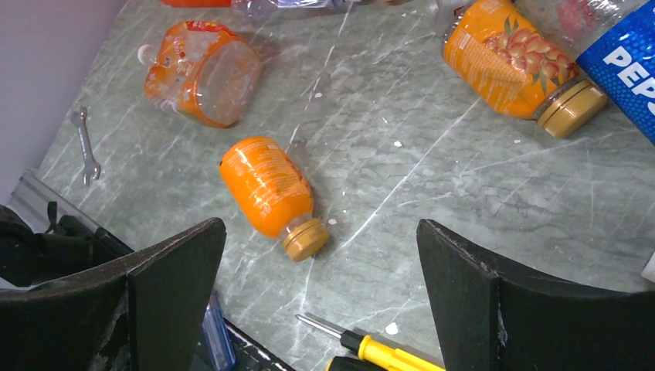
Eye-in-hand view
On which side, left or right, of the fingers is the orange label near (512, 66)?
right

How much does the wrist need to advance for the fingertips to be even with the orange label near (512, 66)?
12.8 cm

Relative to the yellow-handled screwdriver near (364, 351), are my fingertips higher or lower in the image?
higher

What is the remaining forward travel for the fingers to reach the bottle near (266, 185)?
10.4 cm

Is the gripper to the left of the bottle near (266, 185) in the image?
no

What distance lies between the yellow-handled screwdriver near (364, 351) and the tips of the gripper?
15.7 cm

